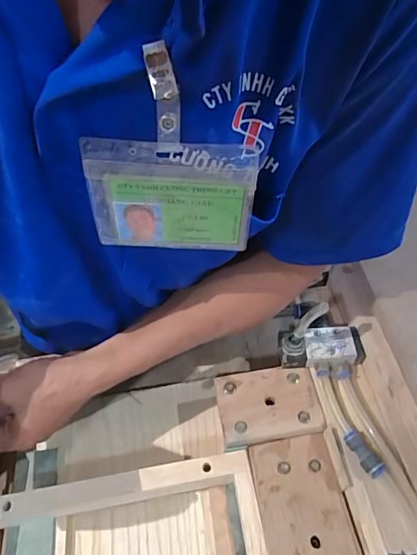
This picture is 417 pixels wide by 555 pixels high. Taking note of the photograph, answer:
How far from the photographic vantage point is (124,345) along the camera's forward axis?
0.395m

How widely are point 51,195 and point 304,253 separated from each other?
0.657 feet

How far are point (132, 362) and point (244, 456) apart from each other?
14.2 centimetres

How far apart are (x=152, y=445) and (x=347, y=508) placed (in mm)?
212

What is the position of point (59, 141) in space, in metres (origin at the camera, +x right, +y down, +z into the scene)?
(-0.082, -0.075, 0.232)

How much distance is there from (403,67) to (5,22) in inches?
7.95

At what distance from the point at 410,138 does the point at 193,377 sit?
0.371 metres

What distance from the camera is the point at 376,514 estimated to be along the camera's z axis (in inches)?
14.19

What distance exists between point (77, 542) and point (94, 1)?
462 millimetres

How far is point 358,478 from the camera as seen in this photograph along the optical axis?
377mm

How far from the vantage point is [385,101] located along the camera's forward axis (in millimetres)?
248

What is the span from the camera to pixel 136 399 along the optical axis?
1.673 ft

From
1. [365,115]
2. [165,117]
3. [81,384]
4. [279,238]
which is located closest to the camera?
[165,117]

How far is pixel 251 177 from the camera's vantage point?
0.249 meters

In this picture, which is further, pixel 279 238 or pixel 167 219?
pixel 279 238

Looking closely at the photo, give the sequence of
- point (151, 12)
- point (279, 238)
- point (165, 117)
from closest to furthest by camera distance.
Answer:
point (151, 12) < point (165, 117) < point (279, 238)

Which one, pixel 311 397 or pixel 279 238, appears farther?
pixel 311 397

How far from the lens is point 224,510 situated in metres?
0.422

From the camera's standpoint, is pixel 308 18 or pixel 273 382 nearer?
pixel 308 18

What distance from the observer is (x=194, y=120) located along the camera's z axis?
0.741 feet

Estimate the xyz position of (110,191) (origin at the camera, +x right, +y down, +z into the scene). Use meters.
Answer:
(-0.060, -0.053, 0.259)

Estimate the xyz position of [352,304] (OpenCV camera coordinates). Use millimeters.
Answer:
(153, 28, 449)

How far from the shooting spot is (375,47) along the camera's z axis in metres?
0.217
